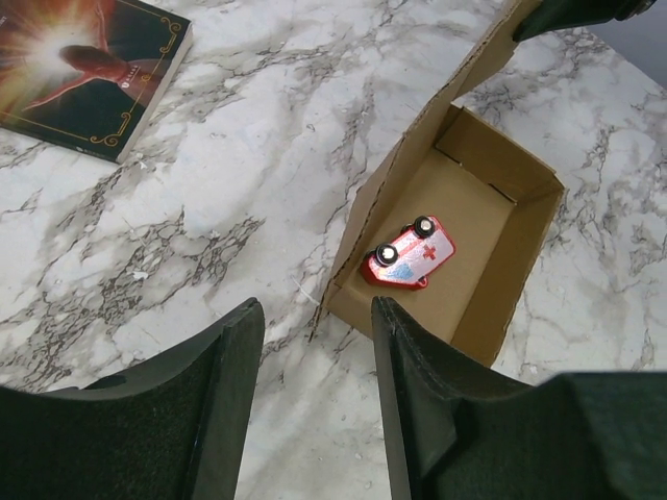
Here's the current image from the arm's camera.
Are my finger tips less than 600 millimetres off from the book seen at (89, 67)? True or false? true
how far left or right do the fingers have to go to be in line with the plain brown cardboard box seen at (454, 171)
Use mm. Number only. Count right as positive. 111
Guess how far the plain brown cardboard box seen at (454, 171) is from the lens. Use mm. Number only. 355
